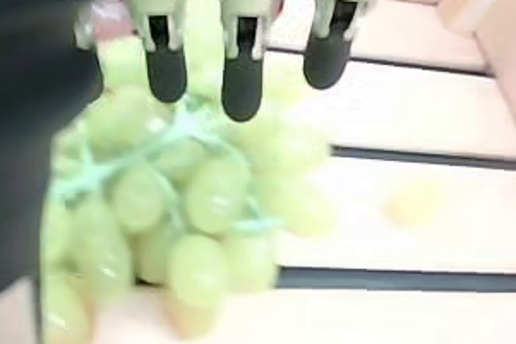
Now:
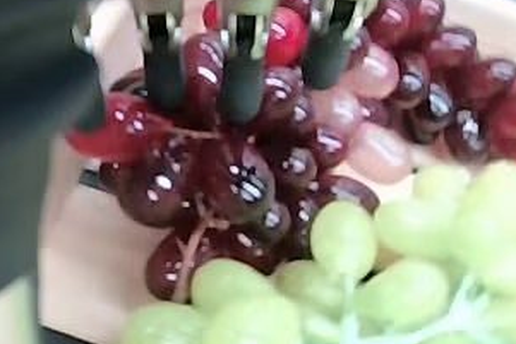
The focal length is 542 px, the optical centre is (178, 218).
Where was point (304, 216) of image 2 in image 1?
hidden
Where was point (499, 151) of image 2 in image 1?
hidden
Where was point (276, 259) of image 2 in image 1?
hidden
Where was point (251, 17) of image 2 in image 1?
on the gripper
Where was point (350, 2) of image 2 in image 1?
on the gripper
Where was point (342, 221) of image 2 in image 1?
hidden
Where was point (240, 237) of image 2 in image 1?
out of view
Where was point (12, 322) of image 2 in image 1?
on the gripper
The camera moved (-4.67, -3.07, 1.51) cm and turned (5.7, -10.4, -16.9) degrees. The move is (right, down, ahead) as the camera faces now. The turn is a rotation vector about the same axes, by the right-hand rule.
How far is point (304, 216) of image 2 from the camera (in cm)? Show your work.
Same point in image 1: hidden, so can't triangulate
Estimated depth ≈ 18.7 cm
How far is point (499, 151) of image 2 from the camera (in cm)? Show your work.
Same point in image 1: hidden, so can't triangulate
Estimated depth ≈ 24.9 cm
